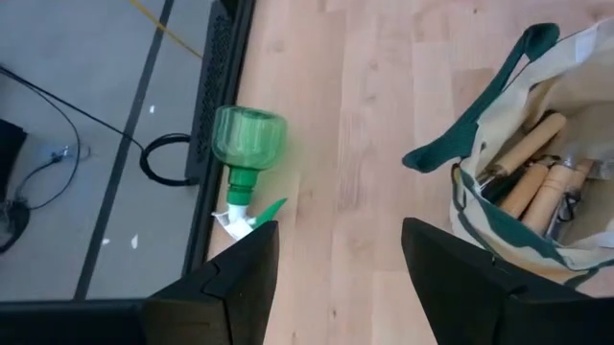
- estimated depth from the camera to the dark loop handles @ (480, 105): 237mm
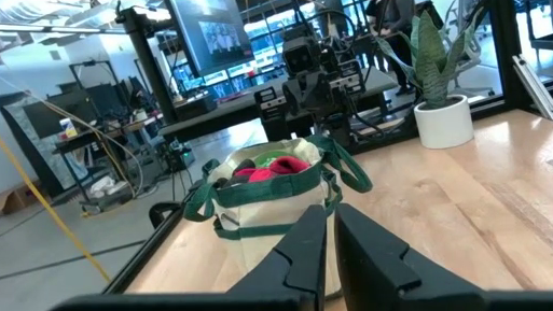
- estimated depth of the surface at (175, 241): 638mm
